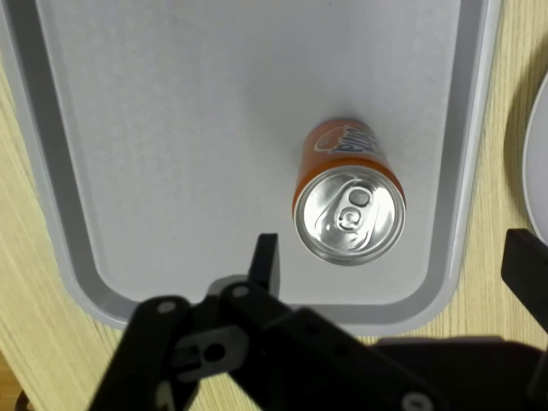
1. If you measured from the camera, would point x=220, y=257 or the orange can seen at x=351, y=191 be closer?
the orange can seen at x=351, y=191
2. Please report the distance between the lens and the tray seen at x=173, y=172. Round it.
12 inches
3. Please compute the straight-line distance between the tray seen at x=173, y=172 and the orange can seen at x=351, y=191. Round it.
6 inches
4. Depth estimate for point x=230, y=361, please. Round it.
4 inches
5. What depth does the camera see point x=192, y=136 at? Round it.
12 inches
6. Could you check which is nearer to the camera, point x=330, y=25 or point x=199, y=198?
point x=330, y=25
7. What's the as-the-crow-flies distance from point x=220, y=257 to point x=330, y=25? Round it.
7 inches
